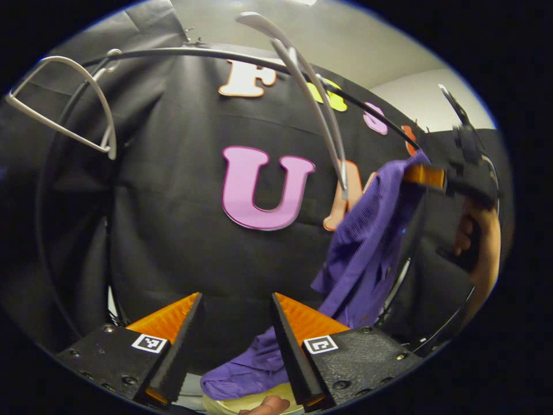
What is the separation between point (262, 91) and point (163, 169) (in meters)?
0.48

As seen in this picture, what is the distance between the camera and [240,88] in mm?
540

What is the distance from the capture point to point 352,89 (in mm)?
703

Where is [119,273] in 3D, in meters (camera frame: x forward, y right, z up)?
(0.367, -0.456, -0.231)

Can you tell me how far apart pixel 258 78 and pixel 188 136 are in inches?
15.98

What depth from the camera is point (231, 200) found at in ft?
1.69

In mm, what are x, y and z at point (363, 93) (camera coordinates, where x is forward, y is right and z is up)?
(728, 513, 682)

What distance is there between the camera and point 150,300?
1.291 feet

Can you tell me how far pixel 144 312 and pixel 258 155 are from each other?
0.69 meters

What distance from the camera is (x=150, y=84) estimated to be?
0.35 metres

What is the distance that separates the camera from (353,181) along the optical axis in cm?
63.9

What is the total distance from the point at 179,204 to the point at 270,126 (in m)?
0.40

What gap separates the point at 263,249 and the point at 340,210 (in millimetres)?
314

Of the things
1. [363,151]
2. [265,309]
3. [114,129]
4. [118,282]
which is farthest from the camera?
[363,151]

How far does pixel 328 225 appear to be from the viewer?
0.62 metres

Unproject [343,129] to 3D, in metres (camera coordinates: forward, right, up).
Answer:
(0.655, 0.286, 0.352)

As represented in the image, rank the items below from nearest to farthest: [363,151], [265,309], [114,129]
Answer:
[114,129]
[265,309]
[363,151]

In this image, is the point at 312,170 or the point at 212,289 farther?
the point at 312,170

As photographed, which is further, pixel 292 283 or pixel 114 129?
pixel 292 283

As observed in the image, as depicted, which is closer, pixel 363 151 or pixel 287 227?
pixel 287 227

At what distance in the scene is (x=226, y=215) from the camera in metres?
0.51

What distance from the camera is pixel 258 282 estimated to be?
1.741ft

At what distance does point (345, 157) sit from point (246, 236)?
48.3 centimetres
